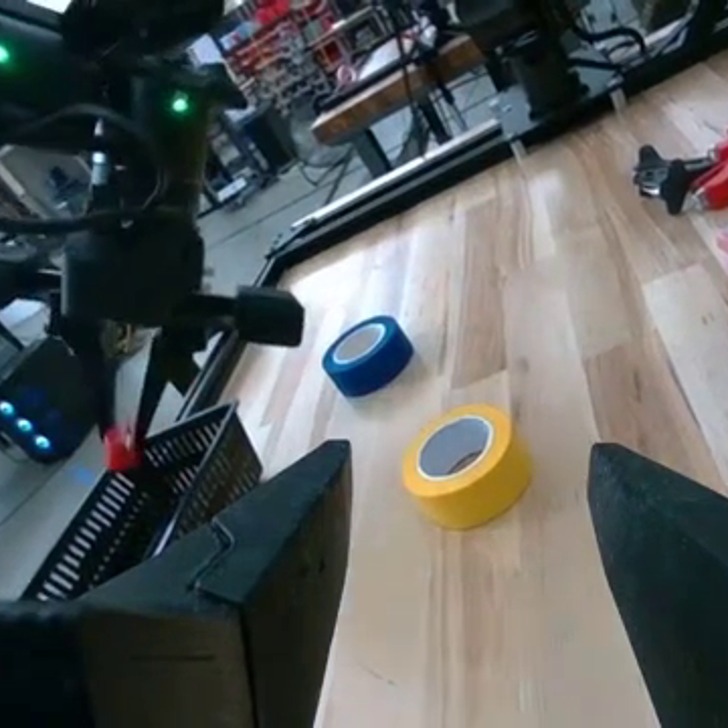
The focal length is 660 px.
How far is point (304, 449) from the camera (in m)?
0.443
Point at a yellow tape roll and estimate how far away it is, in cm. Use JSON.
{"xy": [466, 466], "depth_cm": 31.7}
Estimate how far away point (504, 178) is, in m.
0.651
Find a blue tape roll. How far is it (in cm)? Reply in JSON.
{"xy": [367, 356], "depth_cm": 44.7}
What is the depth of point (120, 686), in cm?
3.7
